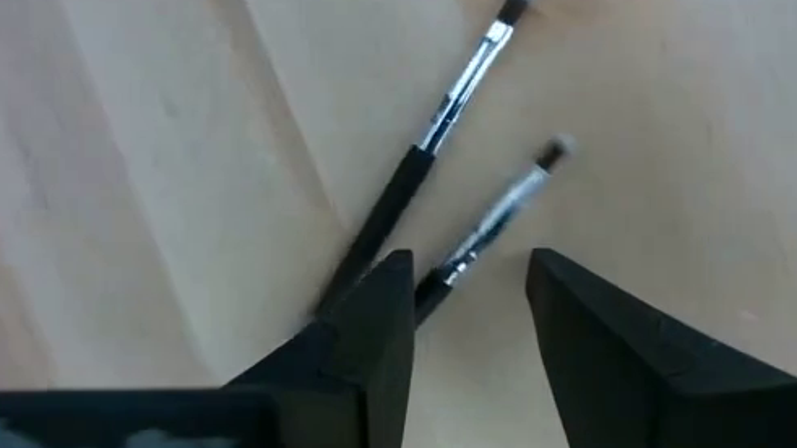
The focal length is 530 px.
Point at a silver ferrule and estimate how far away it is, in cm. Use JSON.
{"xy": [499, 33], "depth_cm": 10.7}
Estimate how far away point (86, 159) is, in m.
0.130
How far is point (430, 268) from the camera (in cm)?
11.3
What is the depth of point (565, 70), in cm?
10.5
